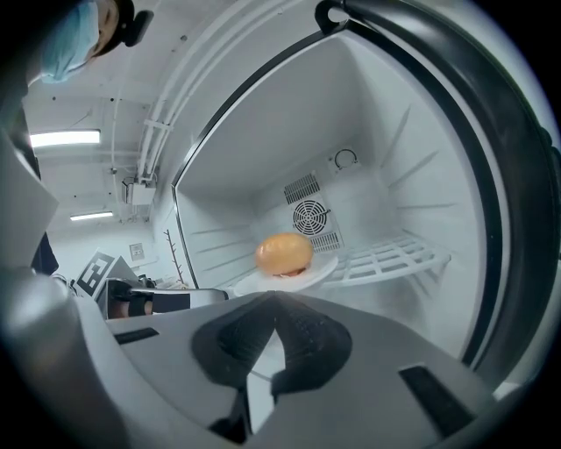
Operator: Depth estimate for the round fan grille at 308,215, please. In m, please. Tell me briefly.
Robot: The distance from the camera to the round fan grille at 308,215 is 0.305 metres.
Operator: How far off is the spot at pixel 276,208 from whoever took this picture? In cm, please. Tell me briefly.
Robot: Relative to the camera, the spot at pixel 276,208 sits at a depth of 35.4 centimetres.
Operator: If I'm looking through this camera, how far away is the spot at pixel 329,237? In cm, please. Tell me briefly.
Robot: From where the picture was taken, the spot at pixel 329,237 is about 28.7 centimetres away.
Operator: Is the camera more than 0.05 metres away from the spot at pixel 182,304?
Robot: Yes
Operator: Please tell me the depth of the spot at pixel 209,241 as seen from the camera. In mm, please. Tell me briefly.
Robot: The distance between the lens and the spot at pixel 209,241 is 272 millimetres.
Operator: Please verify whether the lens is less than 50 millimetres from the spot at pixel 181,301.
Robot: No
